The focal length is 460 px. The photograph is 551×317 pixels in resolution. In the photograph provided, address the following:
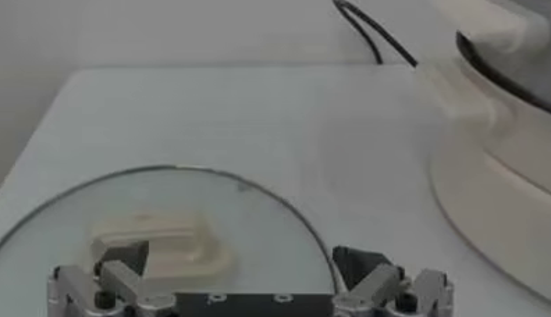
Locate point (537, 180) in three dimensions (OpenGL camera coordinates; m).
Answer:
(0.178, -0.014, -0.338)

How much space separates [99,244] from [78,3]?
1.326 feet

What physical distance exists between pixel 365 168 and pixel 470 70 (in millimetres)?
161

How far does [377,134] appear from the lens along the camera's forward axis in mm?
544

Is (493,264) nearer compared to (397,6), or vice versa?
(493,264)

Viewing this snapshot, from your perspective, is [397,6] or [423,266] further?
[397,6]

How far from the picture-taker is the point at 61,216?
391 millimetres

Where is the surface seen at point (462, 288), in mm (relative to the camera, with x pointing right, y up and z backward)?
(143, -100, -377)

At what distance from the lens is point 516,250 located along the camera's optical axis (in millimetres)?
368

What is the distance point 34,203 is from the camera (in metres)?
0.407

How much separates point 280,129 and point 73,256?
271 mm

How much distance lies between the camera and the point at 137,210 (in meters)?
0.402

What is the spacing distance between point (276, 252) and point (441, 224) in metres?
0.156

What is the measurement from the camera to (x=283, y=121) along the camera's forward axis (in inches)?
21.67

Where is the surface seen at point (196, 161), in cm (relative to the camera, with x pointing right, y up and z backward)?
(-8.4, -0.4, -47.6)

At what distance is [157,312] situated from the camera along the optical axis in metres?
0.147

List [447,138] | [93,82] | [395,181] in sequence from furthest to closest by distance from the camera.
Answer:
[93,82], [395,181], [447,138]

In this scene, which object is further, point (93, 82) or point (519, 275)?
point (93, 82)

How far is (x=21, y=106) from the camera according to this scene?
0.650 metres

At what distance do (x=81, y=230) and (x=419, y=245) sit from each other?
0.949ft

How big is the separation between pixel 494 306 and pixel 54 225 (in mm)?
358

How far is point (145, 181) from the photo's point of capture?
43.5 centimetres

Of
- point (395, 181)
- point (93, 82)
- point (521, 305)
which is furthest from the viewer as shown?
point (93, 82)
